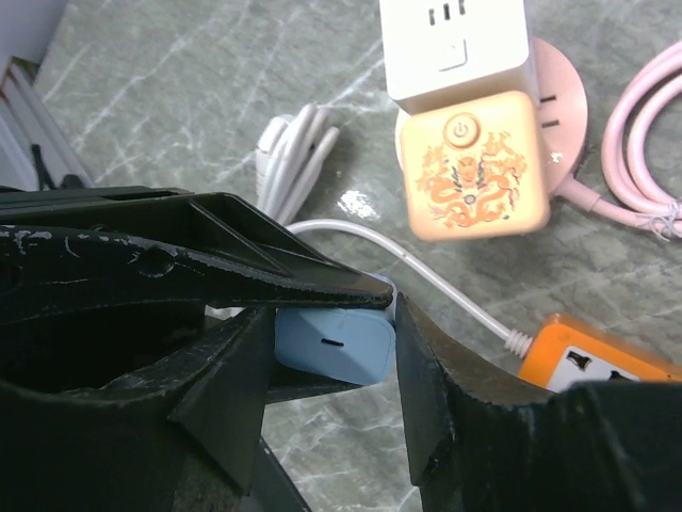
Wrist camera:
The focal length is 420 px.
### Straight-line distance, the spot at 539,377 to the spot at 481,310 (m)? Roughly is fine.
0.05 meters.

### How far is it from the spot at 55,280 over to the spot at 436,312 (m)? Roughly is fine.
0.21 meters.

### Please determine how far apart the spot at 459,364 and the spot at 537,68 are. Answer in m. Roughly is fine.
0.19 meters.

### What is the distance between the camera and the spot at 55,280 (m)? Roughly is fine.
0.10 meters.

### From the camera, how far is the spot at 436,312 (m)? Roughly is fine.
0.27 meters.

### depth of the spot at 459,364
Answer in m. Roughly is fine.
0.09 meters.

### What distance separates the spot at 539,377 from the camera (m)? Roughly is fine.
0.21 meters.

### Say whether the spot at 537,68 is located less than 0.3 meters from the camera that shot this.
Yep.

